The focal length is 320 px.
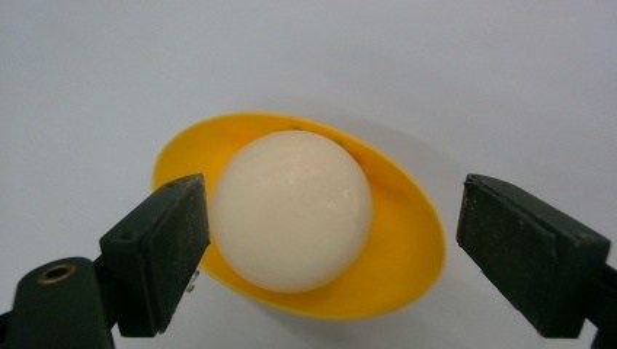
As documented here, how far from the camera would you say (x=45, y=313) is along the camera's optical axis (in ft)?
0.168

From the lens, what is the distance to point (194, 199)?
0.288ft

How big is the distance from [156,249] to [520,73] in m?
0.206

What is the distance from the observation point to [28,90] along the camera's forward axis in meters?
0.258

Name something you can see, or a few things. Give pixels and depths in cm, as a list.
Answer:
- white ball (291,211): 12.1 cm
- yellow bowl (403,268): 12.8 cm

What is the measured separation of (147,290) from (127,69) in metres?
0.233

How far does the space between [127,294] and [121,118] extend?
0.667 feet

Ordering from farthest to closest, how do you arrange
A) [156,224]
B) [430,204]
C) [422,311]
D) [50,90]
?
[50,90]
[422,311]
[430,204]
[156,224]

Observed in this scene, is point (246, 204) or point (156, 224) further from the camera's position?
point (246, 204)

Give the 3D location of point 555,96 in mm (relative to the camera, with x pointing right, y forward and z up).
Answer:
(137, 174, 43)

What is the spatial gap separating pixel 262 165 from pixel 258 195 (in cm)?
1.3

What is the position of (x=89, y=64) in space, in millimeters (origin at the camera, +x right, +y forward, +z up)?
(-176, 253, 89)

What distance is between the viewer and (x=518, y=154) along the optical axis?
0.552 feet

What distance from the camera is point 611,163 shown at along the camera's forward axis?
15.9 centimetres

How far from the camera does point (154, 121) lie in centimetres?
22.2

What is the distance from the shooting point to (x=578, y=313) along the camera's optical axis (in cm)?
6.2

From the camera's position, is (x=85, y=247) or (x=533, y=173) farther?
(x=85, y=247)

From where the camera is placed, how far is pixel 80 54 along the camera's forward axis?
0.260m
